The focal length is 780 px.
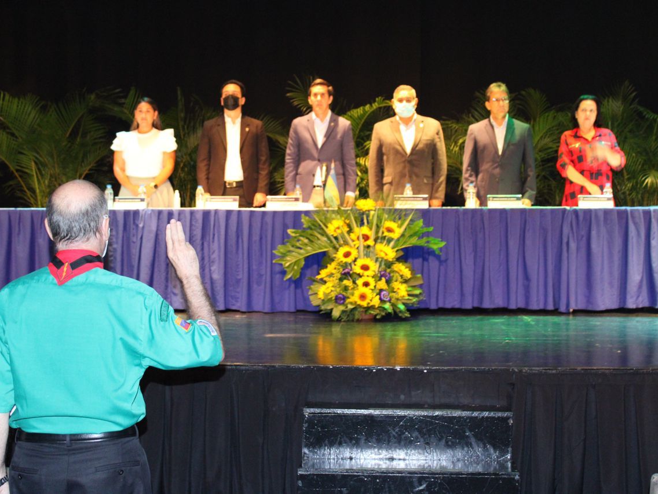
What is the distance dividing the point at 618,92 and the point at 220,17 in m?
3.89

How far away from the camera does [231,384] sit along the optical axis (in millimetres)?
2955

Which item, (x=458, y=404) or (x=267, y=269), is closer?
(x=458, y=404)

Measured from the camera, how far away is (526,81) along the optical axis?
7545 mm

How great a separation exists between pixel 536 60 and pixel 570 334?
4.40 m

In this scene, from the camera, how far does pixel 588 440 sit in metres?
2.94

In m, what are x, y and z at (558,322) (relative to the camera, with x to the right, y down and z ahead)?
(1.27, 0.41, 4.33)

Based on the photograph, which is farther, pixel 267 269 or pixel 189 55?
pixel 189 55

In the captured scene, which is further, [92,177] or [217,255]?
[92,177]

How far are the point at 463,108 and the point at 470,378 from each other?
499 cm

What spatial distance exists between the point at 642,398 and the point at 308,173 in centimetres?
301

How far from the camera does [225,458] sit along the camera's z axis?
9.74 ft

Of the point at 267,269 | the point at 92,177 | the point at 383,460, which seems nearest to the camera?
the point at 383,460

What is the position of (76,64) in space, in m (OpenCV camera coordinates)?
(-2.51, -1.82, 7.70)

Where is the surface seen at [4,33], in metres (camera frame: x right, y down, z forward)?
(-3.23, -2.12, 7.70)

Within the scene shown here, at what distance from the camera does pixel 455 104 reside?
7516 millimetres

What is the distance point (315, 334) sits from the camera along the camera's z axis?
12.6 feet

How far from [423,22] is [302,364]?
531 cm

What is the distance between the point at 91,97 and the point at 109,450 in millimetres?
5851

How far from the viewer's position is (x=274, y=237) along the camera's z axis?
4.65m

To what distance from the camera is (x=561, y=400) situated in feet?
9.61

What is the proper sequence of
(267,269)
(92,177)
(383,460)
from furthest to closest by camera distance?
(92,177) > (267,269) > (383,460)

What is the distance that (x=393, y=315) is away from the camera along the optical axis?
4.56 metres
